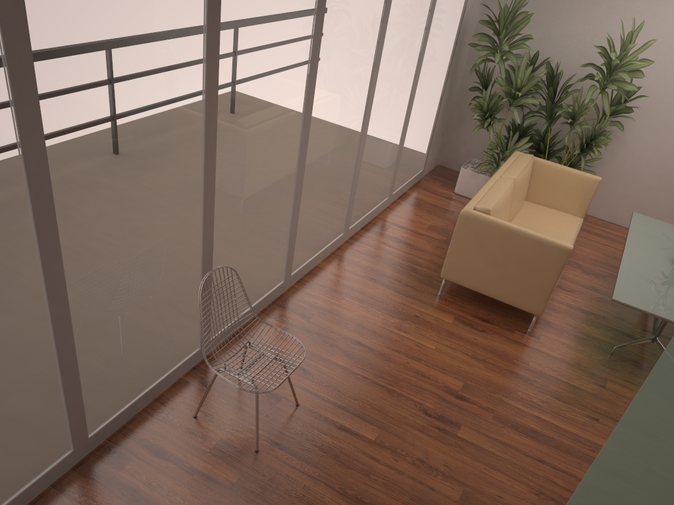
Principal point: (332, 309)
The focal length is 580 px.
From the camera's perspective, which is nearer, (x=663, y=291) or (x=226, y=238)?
(x=226, y=238)

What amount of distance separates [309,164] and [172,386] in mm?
1803

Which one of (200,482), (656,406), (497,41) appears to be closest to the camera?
(656,406)

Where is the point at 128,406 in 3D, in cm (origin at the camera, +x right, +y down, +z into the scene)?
(-115, 55, 328)

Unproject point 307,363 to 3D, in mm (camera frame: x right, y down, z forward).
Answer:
(-172, 378, 3978)

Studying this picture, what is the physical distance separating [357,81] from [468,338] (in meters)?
2.11

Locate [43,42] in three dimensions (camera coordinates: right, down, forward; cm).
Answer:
(-98, -90, 196)

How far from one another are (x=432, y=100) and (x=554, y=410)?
142 inches

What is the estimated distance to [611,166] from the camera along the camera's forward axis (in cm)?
645

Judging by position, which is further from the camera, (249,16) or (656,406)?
(249,16)

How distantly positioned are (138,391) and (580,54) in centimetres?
560

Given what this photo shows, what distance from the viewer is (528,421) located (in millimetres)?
3849

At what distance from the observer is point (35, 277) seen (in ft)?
7.64

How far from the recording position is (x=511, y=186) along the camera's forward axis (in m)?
4.95

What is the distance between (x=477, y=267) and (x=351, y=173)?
4.30ft

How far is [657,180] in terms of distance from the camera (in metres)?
6.30

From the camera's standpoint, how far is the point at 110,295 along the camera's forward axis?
2.78 meters

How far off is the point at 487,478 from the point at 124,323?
7.28ft

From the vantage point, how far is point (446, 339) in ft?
14.6

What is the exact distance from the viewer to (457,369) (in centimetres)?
417

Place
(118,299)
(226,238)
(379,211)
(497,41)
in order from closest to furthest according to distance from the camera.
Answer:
(118,299) → (226,238) → (379,211) → (497,41)

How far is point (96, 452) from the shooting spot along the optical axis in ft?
10.3

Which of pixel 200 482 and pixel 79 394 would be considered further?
pixel 200 482
